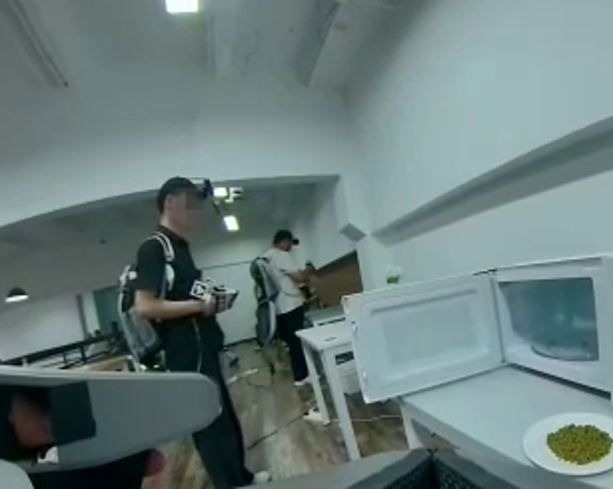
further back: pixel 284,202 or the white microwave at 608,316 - Pixel 284,202
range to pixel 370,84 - 2.72 m
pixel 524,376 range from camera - 0.50 m
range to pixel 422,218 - 2.32 m
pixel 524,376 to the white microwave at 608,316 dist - 0.31 m
